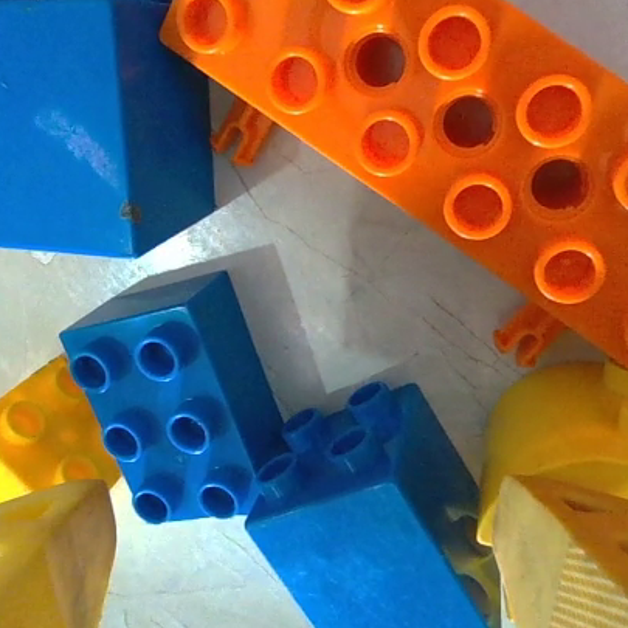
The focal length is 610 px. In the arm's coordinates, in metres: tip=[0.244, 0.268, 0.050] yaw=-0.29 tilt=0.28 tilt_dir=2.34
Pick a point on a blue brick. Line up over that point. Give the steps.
Blue brick: pixel (365, 551)
Where the gripper would land: (326, 453)
Gap right in the image ~ 0.008 m
Gap up in the image ~ -0.013 m
Image right, in the arm's axes = (cos(yaw), sin(yaw)) = (cos(-0.29), sin(-0.29)) = (0.958, -0.286)
Image up, in the arm's axes = (-sin(yaw), cos(yaw)) = (0.286, 0.958)
Move = gap right * image right + gap up * image up = 0.008 * (0.958, -0.286) + (-0.013) * (0.286, 0.958) = (0.004, -0.015) m
Target = tip + move = (0.244, 0.268) + (0.004, -0.015) = (0.248, 0.253) m
Length of the move = sqrt(0.004**2 + (-0.015)**2) = 0.016 m
Already lined up (within 0.02 m)? 0.016 < 0.02, so yes
